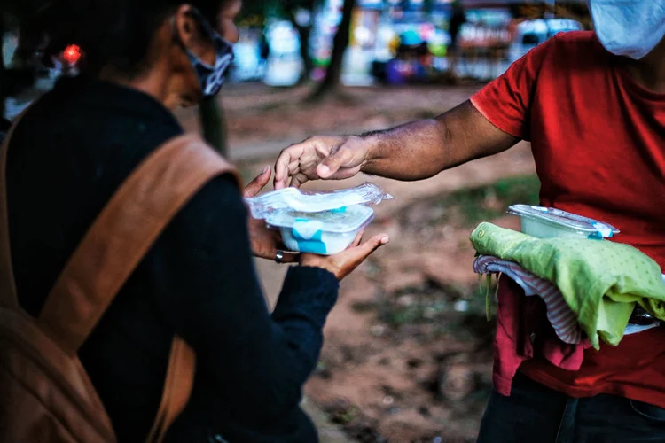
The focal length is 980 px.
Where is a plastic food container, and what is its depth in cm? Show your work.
Position in the image: (559, 223)
Edges: (508, 213), (617, 233)
Span in pixels = sqrt((617 - 508)^2 + (233 - 213)^2) = 111 px
True span ≈ 16.8 cm
Depth = focal length * true span / span in pixels = 980 * 16.8 / 111 = 148.3 cm
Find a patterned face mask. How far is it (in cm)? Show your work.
Position in the image: (221, 59)
Edges: (199, 12), (214, 95)
Span in pixels = sqrt((214 - 199)^2 + (95 - 12)^2) = 84 px
True span ≈ 10.9 cm
Depth = focal length * true span / span in pixels = 980 * 10.9 / 84 = 127.2 cm
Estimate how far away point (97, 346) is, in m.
1.213
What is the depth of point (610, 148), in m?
1.526
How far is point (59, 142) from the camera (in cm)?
117.9
